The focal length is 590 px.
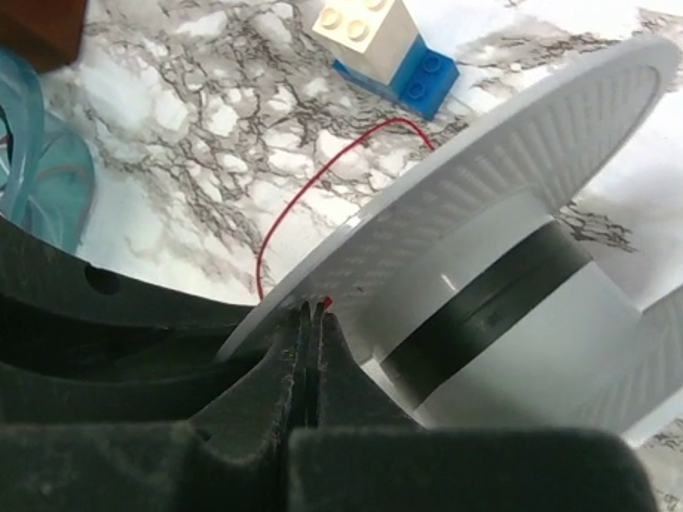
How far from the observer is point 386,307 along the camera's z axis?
0.178 m

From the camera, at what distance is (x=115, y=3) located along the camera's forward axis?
0.433 meters

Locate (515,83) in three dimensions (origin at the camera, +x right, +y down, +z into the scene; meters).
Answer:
(0.095, -0.094, 0.315)

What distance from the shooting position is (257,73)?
0.378 meters

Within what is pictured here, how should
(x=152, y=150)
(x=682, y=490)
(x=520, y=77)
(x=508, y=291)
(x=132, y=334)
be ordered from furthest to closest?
(x=152, y=150)
(x=520, y=77)
(x=682, y=490)
(x=508, y=291)
(x=132, y=334)

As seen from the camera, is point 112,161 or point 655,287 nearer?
point 655,287

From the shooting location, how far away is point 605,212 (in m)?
0.291

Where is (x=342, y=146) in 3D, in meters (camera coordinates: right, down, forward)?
(0.000, -0.066, 0.349)

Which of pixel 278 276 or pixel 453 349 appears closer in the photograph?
pixel 453 349

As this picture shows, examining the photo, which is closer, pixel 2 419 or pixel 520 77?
pixel 2 419

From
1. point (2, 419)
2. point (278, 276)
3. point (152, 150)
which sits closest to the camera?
point (2, 419)

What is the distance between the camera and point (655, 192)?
284 millimetres

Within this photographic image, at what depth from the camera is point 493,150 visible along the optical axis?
0.462ft

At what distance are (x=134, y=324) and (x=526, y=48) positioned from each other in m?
0.271

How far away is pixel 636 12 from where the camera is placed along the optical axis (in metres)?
0.296

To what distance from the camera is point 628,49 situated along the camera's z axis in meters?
0.141

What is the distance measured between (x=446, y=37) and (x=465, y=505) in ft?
1.102

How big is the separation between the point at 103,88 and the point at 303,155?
7.07 inches

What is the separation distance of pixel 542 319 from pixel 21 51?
0.424m

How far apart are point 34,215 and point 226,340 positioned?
0.291 m

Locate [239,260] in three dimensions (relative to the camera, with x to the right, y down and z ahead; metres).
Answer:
(-0.064, 0.003, 0.367)

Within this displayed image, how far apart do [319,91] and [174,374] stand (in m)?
0.262

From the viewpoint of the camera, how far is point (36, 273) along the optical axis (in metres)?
0.105
